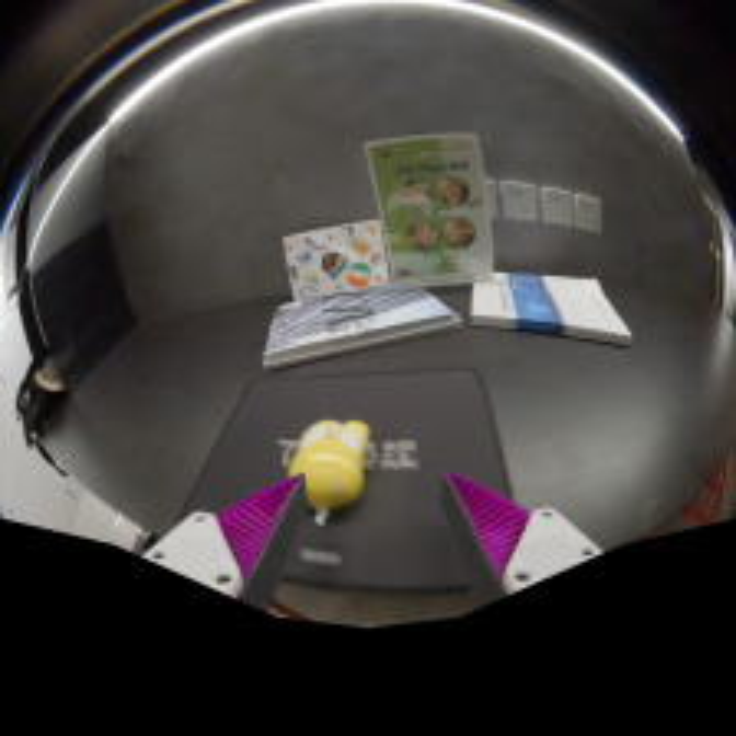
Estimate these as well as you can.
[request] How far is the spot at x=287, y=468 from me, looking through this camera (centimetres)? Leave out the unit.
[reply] 25.3
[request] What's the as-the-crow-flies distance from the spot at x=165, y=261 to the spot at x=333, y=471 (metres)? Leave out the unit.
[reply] 0.820
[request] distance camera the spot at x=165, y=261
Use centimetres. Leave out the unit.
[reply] 64.3
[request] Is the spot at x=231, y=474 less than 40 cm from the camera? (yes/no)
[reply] Yes.
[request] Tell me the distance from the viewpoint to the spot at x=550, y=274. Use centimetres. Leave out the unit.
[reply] 57.1
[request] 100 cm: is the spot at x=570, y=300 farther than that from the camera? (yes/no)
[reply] No.
